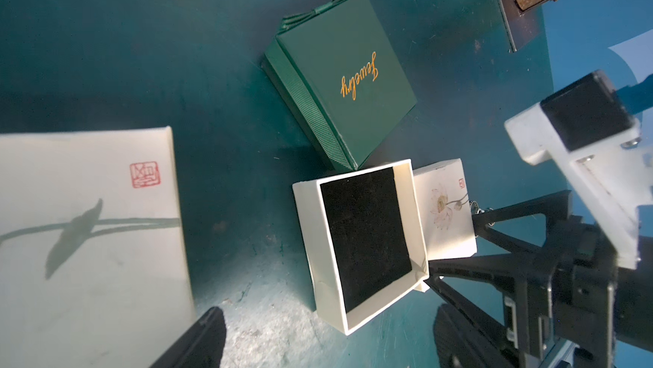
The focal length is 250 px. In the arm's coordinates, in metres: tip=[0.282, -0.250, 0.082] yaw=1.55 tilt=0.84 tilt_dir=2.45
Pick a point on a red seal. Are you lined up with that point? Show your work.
Red seal: at (146, 175)
Spot straight below the gripper: (266, 267)
Offset right in the image ≈ -0.061 m
Offset up in the image ≈ 0.046 m
Image right, in the arm's axes = (cos(yaw), sin(yaw)) = (cos(1.55), sin(1.55)) = (0.021, 1.000)
Image up, in the arm's axes = (-sin(yaw), cos(yaw)) = (-1.000, 0.021)
Move = offset right × image right + offset up × image up = -0.061 × (0.021, 1.000) + 0.046 × (-1.000, 0.021) = (-0.047, -0.060) m
Goal = tip + move = (0.282, -0.250) + (-0.047, -0.060) = (0.235, -0.310) m
Distance to move = √((-0.047)² + (-0.060)²) = 0.076 m
Lined up (within 0.02 m)? 0.076 ≥ 0.02, so no
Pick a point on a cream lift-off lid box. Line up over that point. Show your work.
Cream lift-off lid box: at (363, 231)
Spot straight below the gripper: (266, 267)
Offset right in the image ≈ 0.063 m
Offset up in the image ≈ 0.017 m
Image right, in the arm's axes = (cos(yaw), sin(yaw)) = (cos(1.55), sin(1.55)) = (0.021, 1.000)
Image up, in the arm's axes = (-sin(yaw), cos(yaw)) = (-1.000, 0.021)
Move = offset right × image right + offset up × image up = 0.063 × (0.021, 1.000) + 0.017 × (-1.000, 0.021) = (-0.016, 0.063) m
Goal = tip + move = (0.282, -0.250) + (-0.016, 0.063) = (0.266, -0.187) m
Distance to move = √((-0.016)² + 0.063²) = 0.065 m
Already lined up (within 0.02 m)? 0.065 ≥ 0.02, so no
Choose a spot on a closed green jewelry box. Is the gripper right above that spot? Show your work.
Closed green jewelry box: at (348, 79)
Spot straight below the gripper: (266, 267)
Offset right in the image ≈ 0.035 m
Offset up in the image ≈ 0.106 m
Image right, in the arm's axes = (cos(yaw), sin(yaw)) = (cos(1.55), sin(1.55)) = (0.021, 1.000)
Image up, in the arm's axes = (-sin(yaw), cos(yaw)) = (-1.000, 0.021)
Move = offset right × image right + offset up × image up = 0.035 × (0.021, 1.000) + 0.106 × (-1.000, 0.021) = (-0.105, 0.037) m
Goal = tip + move = (0.282, -0.250) + (-0.105, 0.037) = (0.177, -0.213) m
Distance to move = √((-0.105)² + 0.037²) = 0.111 m
Lined up (within 0.02 m)? 0.111 ≥ 0.02, so no
